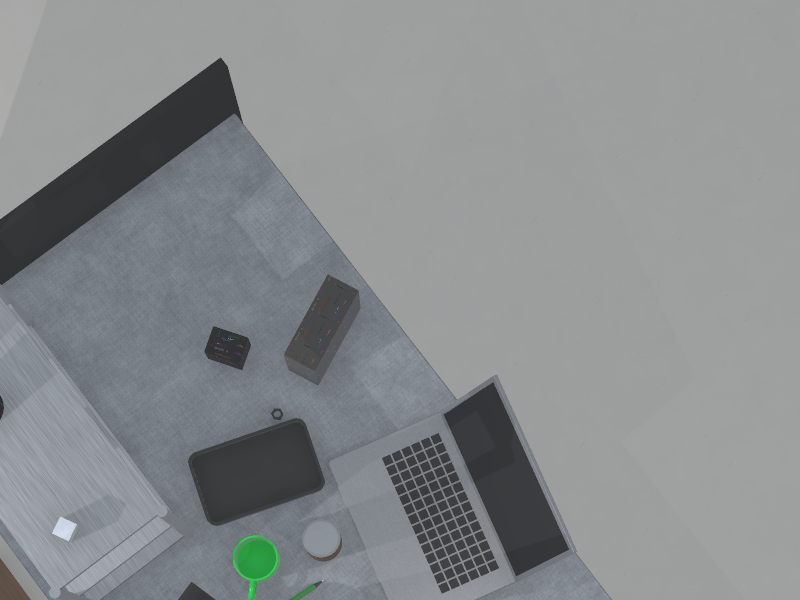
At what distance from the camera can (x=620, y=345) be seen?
16.175 ft

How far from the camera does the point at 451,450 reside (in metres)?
4.27

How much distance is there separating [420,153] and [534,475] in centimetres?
110.5

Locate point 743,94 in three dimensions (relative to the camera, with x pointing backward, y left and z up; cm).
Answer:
(-502.0, -72.0, 43.1)

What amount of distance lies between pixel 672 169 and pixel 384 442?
107.3 cm

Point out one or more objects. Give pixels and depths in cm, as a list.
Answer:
- can [322,540]: 413.3 cm
- box [322,330]: 412.7 cm

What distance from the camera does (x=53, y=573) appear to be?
12.359 ft

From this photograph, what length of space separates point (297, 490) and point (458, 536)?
0.30 m

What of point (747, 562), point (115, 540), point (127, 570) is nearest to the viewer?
point (115, 540)

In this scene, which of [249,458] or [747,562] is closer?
[249,458]

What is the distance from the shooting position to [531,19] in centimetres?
504.8

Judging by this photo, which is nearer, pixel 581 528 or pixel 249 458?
pixel 249 458

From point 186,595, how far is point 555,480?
1587 millimetres

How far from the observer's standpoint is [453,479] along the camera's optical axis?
4260mm

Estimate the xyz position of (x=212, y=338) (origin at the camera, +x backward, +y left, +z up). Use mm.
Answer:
(-4227, 331, -68)

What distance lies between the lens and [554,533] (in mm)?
4092

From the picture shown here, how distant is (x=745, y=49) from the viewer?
503.6cm

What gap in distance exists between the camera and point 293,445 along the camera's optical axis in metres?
4.28
